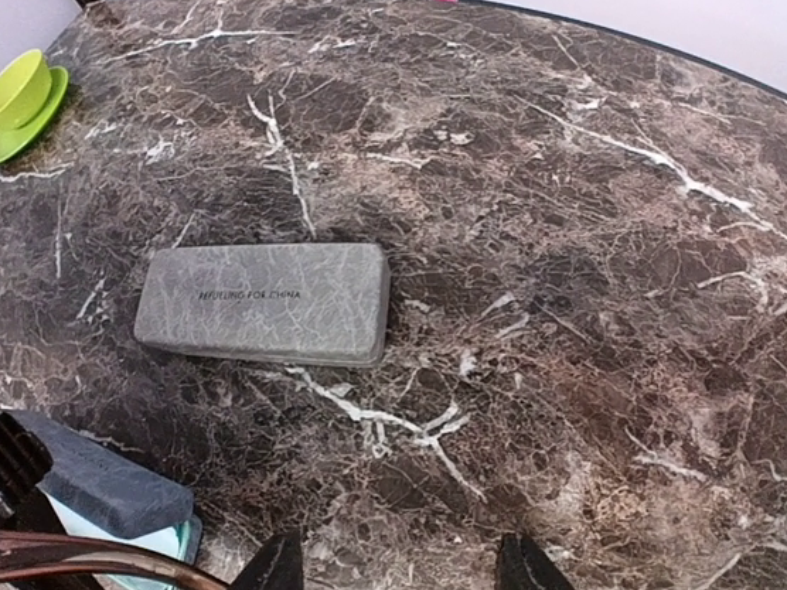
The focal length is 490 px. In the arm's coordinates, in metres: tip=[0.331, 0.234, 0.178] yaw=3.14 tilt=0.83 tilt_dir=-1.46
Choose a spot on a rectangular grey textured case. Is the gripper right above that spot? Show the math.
Rectangular grey textured case: at (299, 303)
Where the gripper would land: (439, 517)
Gap right in the image ≈ -0.073 m
Gap up in the image ≈ 0.116 m
Image right, in the arm's axes = (cos(yaw), sin(yaw)) = (cos(3.14), sin(3.14)) = (-1.000, 0.002)
Image up, in the arm's axes = (-sin(yaw), cos(yaw)) = (-0.002, -1.000)
Move = gap right · image right + gap up · image up = -0.073 · (-1.000, 0.002) + 0.116 · (-0.002, -1.000) = (0.073, -0.116) m
Target = tip + move = (0.331, 0.234) + (0.073, -0.116) = (0.404, 0.118) m
Length of the move = √(0.073² + (-0.116)²) = 0.137 m
Lined up (within 0.02 m)? 0.137 ≥ 0.02, so no
